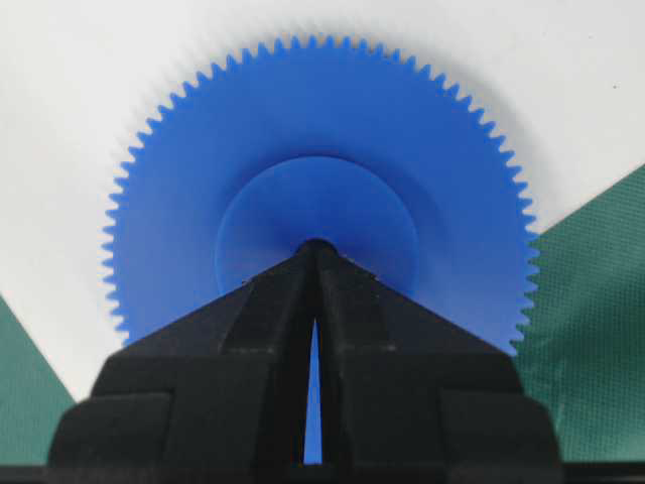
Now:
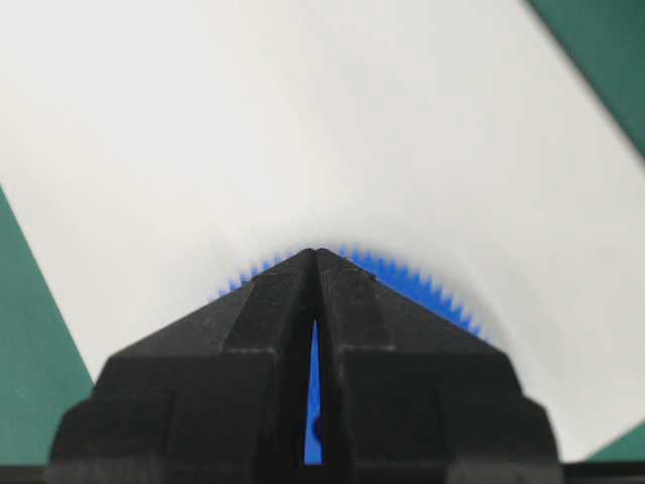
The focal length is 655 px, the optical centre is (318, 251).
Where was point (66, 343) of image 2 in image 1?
out of view
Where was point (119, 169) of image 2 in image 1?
out of view
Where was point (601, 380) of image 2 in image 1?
[532, 185]
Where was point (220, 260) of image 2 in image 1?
[61, 73]
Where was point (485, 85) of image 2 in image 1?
out of view
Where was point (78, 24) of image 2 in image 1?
out of view
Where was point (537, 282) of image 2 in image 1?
[459, 71]
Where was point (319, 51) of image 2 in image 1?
out of view
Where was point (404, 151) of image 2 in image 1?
out of view
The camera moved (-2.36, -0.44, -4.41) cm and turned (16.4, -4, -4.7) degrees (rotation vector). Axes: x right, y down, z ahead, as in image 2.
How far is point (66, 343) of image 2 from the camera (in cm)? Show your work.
In image 1: out of view, so can't triangulate
Depth by eye: about 27.5 cm
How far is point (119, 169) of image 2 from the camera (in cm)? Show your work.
In image 1: out of view, so can't triangulate
Depth by eye: about 27.2 cm
